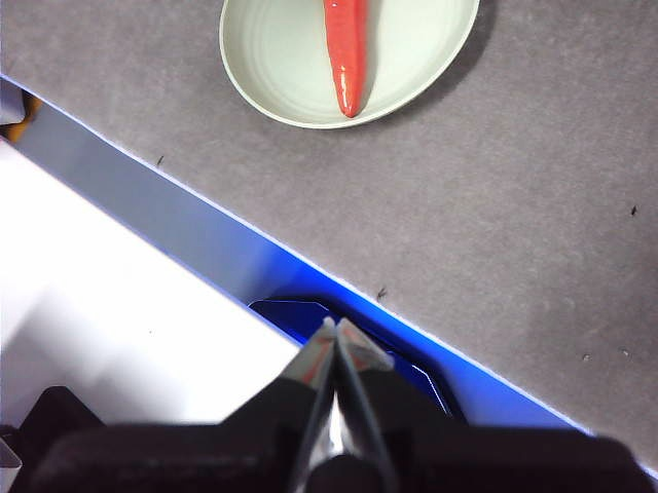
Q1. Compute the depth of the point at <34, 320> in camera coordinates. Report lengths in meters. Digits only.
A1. 0.402

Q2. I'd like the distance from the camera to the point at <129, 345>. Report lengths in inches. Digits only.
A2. 14.6

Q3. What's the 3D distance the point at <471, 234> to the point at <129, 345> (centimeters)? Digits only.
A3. 27.6

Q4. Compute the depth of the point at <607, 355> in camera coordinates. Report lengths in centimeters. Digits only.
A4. 27.0

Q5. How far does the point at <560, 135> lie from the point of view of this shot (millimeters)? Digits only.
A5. 304

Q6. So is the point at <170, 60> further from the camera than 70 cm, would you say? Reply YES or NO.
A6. NO

